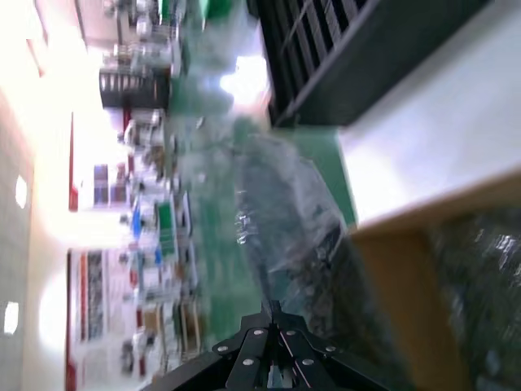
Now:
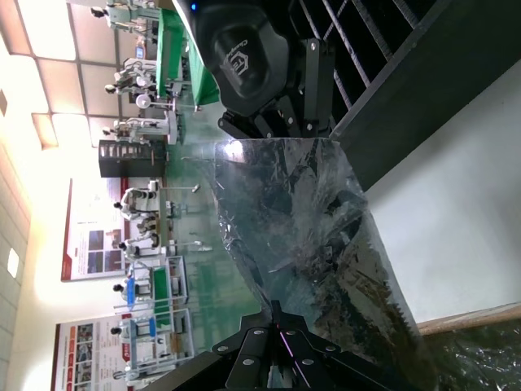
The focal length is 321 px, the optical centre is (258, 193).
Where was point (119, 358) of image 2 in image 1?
[127, 283]
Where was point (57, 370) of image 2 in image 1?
[71, 292]
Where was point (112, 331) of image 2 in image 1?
[120, 259]
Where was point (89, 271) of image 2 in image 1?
[96, 202]
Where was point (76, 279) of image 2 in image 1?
[84, 210]
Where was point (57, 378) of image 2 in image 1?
[71, 299]
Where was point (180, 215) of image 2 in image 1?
[184, 151]
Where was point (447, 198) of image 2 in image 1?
[492, 80]
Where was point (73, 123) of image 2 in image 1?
[71, 49]
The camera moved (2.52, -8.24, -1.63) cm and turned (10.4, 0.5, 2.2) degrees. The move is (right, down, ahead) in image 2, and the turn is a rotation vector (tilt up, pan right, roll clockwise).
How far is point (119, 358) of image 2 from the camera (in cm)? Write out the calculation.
Match in image 1: (127, 283)
Lens distortion: small
Without the rotation = (127, 283) rotated by (-10.4, -0.5, -2.2) degrees = (119, 356)
Parallax in y = 356 - 358 = -2 px, too small to triangulate
Depth: about 665.7 cm
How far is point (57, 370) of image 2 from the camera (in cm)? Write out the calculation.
Match in image 1: (71, 292)
Lens distortion: small
Without the rotation = (71, 292) rotated by (-10.4, -0.5, -2.2) degrees = (57, 369)
Parallax in y = 369 - 370 = -1 px, too small to triangulate
Depth: about 630.8 cm
